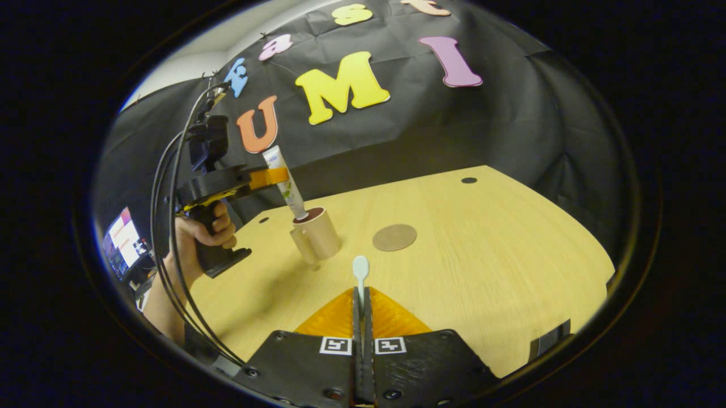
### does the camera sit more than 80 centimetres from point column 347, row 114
nope

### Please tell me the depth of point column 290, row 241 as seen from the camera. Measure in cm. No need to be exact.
Roughly 50 centimetres.

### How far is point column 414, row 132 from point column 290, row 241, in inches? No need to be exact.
My estimate is 24 inches.

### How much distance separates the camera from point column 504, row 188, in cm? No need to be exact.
The depth is 41 centimetres.

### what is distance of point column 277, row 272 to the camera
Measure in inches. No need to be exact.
Roughly 14 inches from the viewpoint.

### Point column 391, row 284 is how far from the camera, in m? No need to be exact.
Estimated at 0.26 metres.

